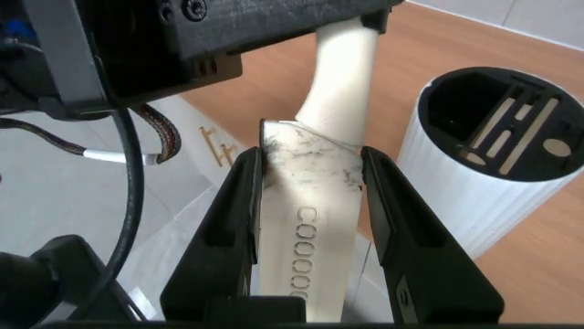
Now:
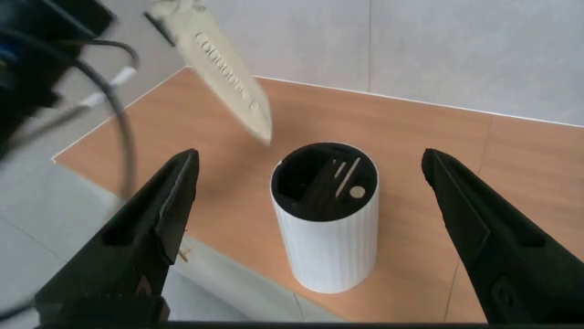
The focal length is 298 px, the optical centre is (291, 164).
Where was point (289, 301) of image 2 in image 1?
[370, 256]
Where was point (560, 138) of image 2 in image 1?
out of view
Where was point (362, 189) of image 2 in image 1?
[565, 146]
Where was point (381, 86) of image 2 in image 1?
[529, 18]
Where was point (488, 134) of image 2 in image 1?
out of view
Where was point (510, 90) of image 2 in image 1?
out of view
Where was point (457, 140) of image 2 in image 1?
out of view
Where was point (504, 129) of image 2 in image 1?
out of view
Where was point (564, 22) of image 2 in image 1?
out of view
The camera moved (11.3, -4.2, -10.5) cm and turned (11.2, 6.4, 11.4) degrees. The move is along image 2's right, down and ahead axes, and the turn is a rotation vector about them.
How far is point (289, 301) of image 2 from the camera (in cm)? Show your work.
Match in image 1: (370, 256)
Lens distortion: small
Corrected for the turn = (370, 256) rotated by (-11.2, -6.4, -11.4) degrees = (363, 305)
Parallax in x = 363 - 289 = 74 px
Pixels from centre = 363 - 291 = 72 px
Depth = (focal length × move right - pixels from centre × move ahead) / parallax = (298 × 11.3 - 72 × (-10.5)) / 74 = (3367.4 - (-756)) / 74 = 4123.4 / 74 = 55.7 cm
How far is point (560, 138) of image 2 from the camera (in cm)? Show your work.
Match in image 1: out of view, so can't triangulate
Depth by eye ≈ 61.8 cm
